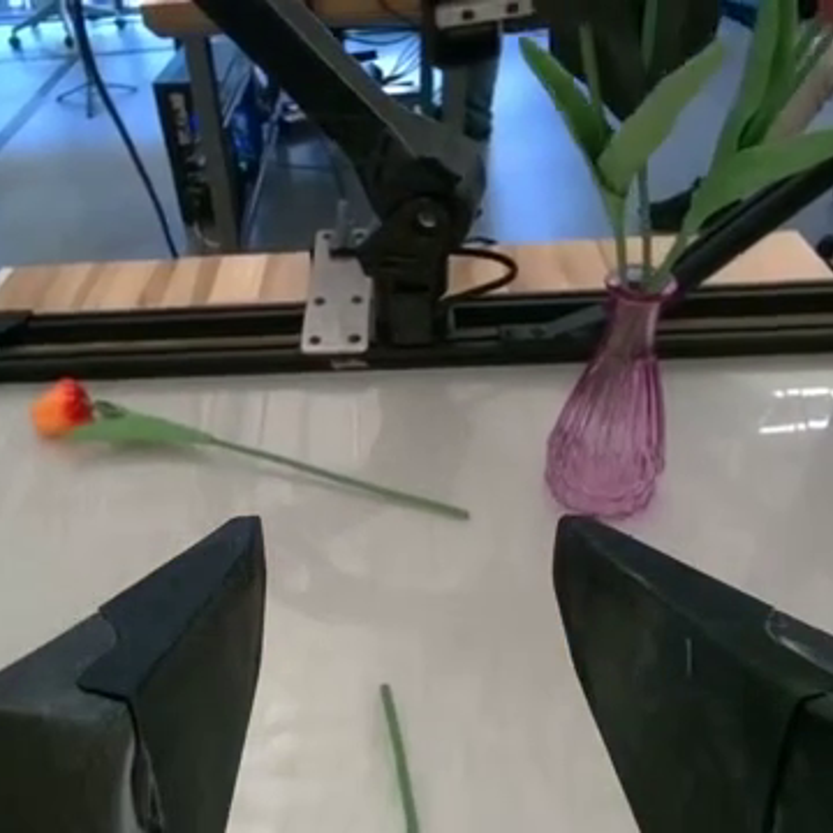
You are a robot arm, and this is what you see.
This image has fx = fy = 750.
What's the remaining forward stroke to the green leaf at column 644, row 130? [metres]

about 0.227 metres

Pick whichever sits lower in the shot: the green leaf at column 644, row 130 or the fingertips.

the fingertips

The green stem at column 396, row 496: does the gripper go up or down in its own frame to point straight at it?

down

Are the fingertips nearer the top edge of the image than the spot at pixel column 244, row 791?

yes

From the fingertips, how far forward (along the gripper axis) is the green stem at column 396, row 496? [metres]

about 0.333 metres

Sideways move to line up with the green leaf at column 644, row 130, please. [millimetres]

112 millimetres to the right

